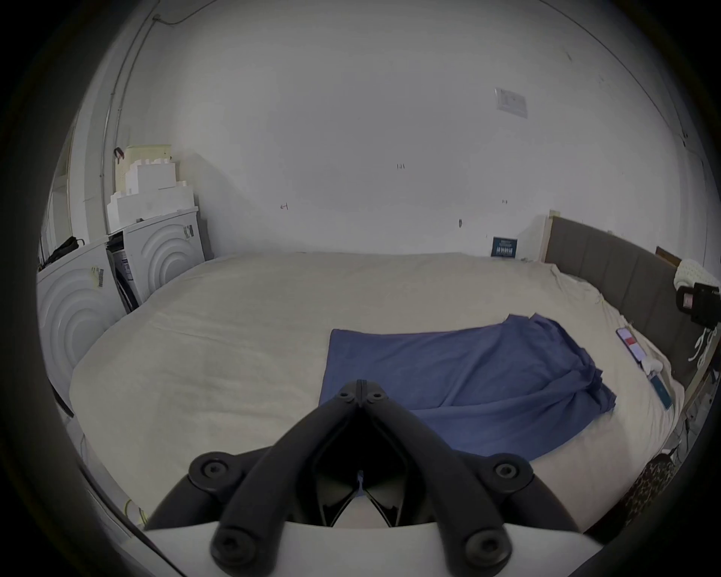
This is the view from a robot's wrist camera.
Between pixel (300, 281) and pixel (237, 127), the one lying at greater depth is pixel (237, 127).
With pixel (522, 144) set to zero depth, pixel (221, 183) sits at 26.2 centimetres.
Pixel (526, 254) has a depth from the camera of 106.4 centimetres.
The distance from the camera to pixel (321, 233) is 115.0 centimetres.
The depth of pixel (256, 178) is 103.9 centimetres.
